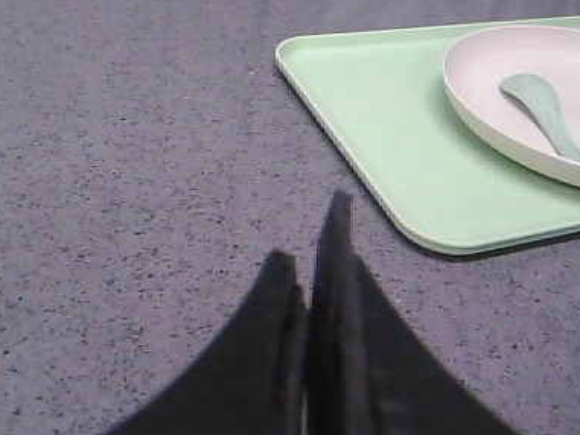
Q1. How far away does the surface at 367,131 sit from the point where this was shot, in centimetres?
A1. 50.6 centimetres

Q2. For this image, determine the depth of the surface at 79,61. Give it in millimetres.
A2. 560 millimetres

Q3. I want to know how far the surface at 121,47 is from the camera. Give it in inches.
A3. 23.0 inches

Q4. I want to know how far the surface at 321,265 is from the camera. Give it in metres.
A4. 0.124 metres

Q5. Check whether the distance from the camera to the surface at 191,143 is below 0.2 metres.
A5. no

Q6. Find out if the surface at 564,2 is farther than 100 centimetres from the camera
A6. no

